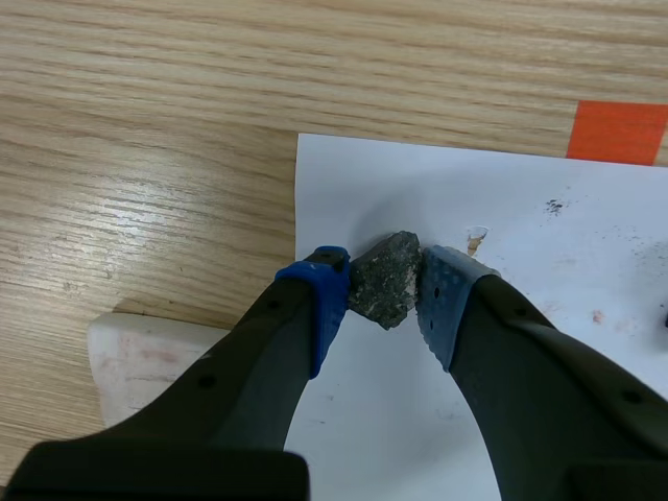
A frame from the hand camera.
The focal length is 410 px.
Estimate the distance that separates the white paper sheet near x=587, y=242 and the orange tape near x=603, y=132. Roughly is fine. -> 0.03 m
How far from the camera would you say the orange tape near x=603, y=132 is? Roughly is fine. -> 0.10 m
